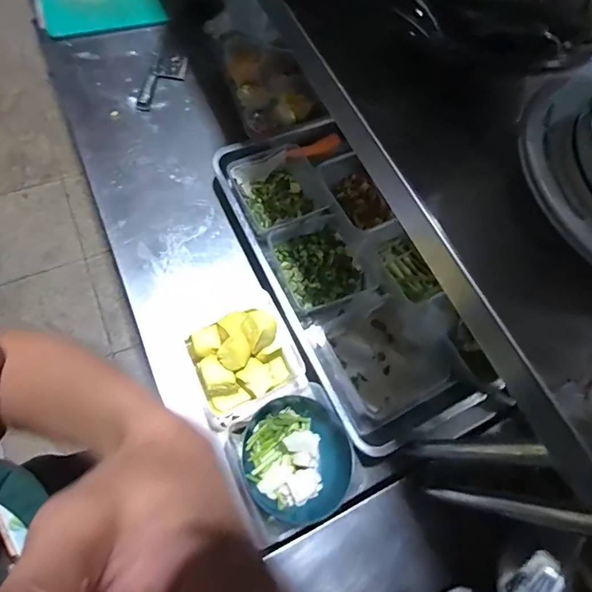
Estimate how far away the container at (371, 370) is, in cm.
69.7
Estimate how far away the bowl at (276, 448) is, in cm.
59.0
